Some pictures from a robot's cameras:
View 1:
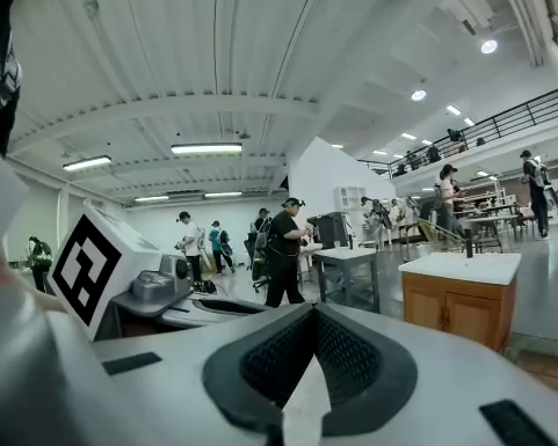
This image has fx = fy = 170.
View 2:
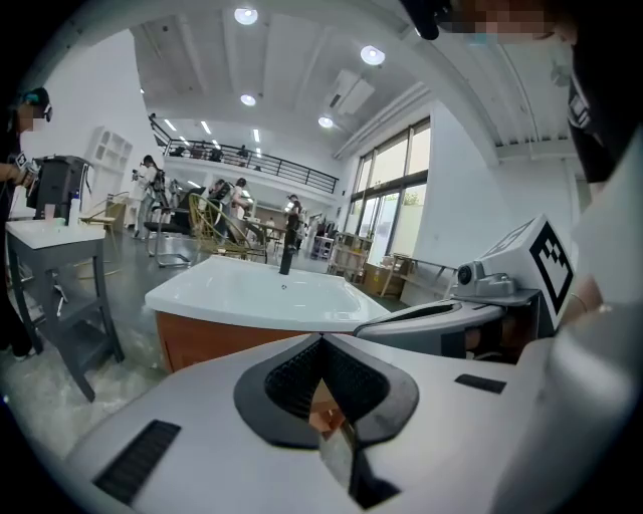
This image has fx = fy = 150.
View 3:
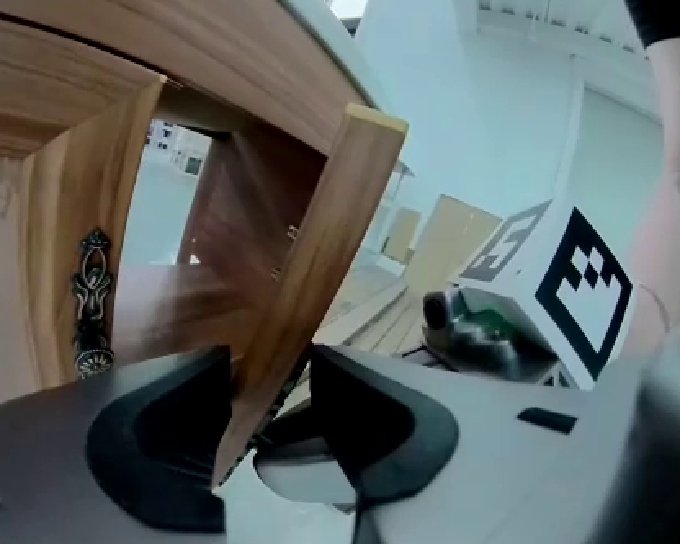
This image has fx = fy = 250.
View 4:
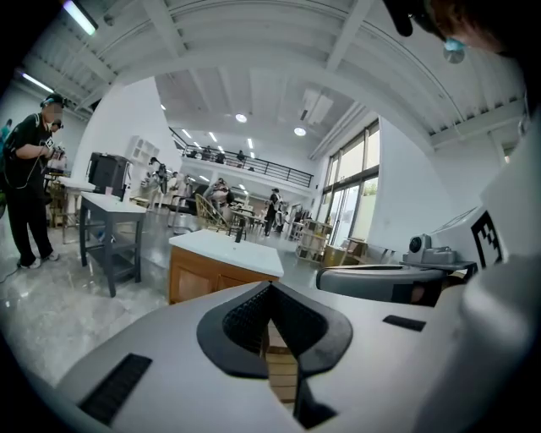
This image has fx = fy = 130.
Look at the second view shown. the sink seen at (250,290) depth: 0.36m.
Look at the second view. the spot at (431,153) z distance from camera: 2.24m.
